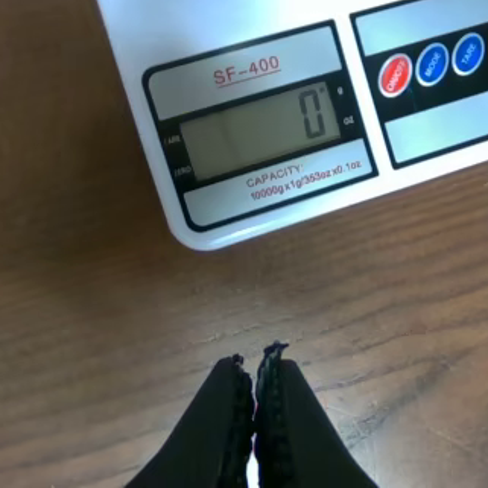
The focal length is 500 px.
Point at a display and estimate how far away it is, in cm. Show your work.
Position in the image: (283, 123)
Edges: (189, 152), (333, 108)
Apparent span = √((333 - 189)² + (152 - 108)²) = 151 px
Physical span ≈ 5.1 cm
Distance from the camera = focal length · physical span / apparent span = 500 · 5.1 / 151 = 16.9 cm
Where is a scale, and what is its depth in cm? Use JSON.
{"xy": [338, 64], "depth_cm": 16.8}
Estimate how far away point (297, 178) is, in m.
0.167
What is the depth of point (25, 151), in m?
0.172
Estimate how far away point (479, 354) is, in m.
0.184
